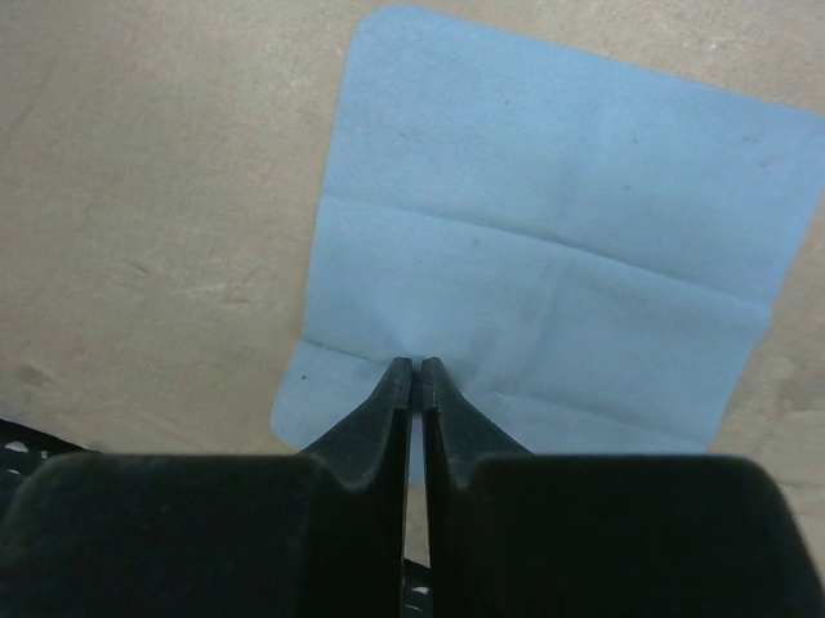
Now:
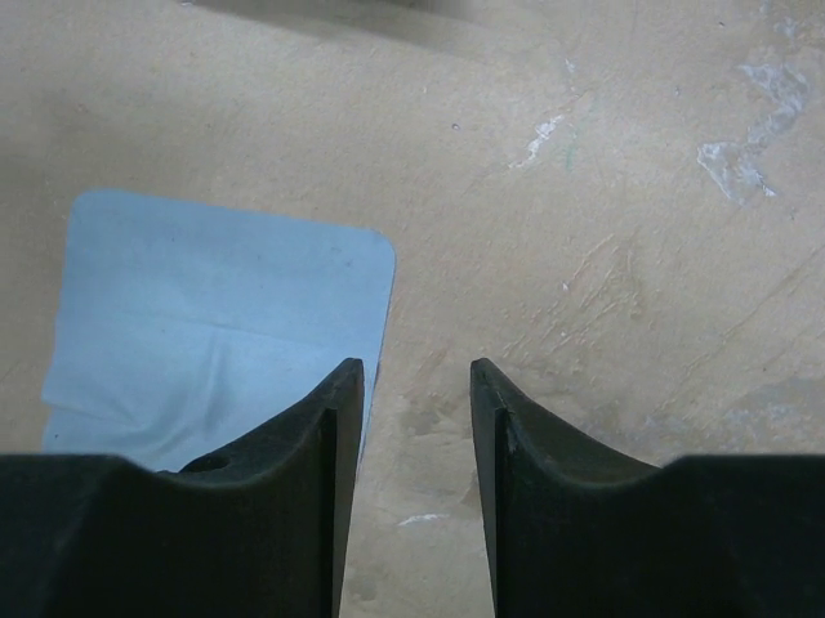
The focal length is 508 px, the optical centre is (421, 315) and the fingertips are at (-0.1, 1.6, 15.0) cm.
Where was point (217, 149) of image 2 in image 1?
out of view
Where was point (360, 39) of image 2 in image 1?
out of view
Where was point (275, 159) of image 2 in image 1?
out of view
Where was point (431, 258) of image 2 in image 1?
out of view
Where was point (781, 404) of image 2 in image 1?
out of view
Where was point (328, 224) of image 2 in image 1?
[747, 98]
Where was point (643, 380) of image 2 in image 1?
out of view
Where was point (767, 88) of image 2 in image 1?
out of view
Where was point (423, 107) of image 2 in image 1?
out of view
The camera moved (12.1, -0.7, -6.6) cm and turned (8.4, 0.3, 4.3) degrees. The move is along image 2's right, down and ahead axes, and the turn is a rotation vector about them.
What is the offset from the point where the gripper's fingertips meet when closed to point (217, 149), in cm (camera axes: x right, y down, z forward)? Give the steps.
In image 1: out of view, so can't triangulate
Depth by eye ≈ 20.5 cm
Right of the camera = (x − centre x) × depth / focal length = (217 − 421) × 20.5 / 508 = -8.2 cm
Down from the camera = (y − centre y) × depth / focal length = (149 − 315) × 20.5 / 508 = -6.7 cm
Offset = (right, down, depth) − fingertips = (-8.2, -6.7, 20.5) − (-0.1, 1.6, 15.0) = (-8.1, -8.3, 5.5) cm
Between the fingers? no
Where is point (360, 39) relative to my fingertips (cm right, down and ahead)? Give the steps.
In image 1: out of view, so can't triangulate
Depth by eye ≈ 20.2 cm
Right of the camera = (x − centre x) × depth / focal length = (360 − 421) × 20.2 / 508 = -2.4 cm
Down from the camera = (y − centre y) × depth / focal length = (39 − 315) × 20.2 / 508 = -11.0 cm
Offset = (right, down, depth) − fingertips = (-2.4, -11.0, 20.2) − (-0.1, 1.6, 15.0) = (-2.3, -12.6, 5.2) cm
Between the fingers? no
